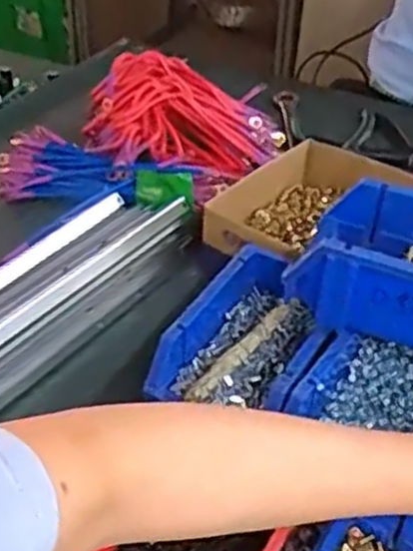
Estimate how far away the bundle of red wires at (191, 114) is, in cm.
82.4
